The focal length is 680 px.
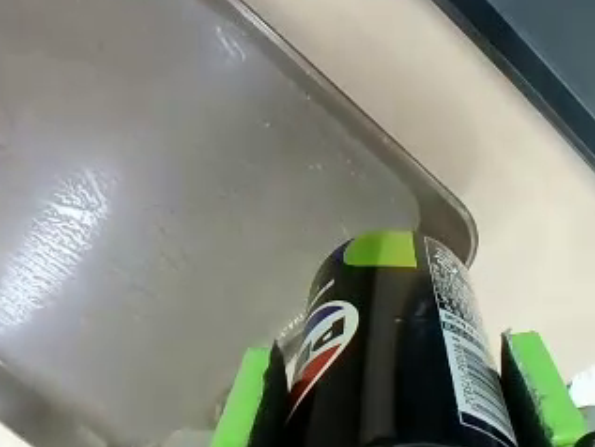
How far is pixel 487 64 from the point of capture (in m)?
0.261

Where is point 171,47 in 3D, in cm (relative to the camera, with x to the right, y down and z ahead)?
(-5.2, -7.1, 27.1)

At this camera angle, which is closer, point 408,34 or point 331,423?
point 331,423

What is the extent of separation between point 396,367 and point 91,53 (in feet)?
0.685

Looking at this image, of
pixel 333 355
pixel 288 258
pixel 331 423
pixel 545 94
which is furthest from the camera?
pixel 288 258

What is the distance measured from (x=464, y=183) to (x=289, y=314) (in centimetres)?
10.7

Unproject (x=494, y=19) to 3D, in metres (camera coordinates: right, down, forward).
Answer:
(0.076, -0.079, 0.248)

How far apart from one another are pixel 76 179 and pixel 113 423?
163 mm

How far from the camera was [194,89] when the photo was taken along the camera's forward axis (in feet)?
0.914

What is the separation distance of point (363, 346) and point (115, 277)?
223mm

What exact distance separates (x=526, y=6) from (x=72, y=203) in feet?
0.728

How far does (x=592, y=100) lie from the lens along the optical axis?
26.1 centimetres

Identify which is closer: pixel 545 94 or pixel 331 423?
pixel 331 423

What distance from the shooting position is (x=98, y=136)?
295 millimetres

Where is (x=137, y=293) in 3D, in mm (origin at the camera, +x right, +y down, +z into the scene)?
(-81, 36, 337)

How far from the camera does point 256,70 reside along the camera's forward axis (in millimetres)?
271

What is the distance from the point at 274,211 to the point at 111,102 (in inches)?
3.41

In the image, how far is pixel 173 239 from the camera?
31.8 centimetres

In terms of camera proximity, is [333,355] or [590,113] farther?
[590,113]

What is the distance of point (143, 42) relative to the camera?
0.889 feet

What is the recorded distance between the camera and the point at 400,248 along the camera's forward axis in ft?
0.582

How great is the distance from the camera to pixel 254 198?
0.988 feet

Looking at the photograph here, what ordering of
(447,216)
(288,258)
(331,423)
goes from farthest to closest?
1. (288,258)
2. (447,216)
3. (331,423)
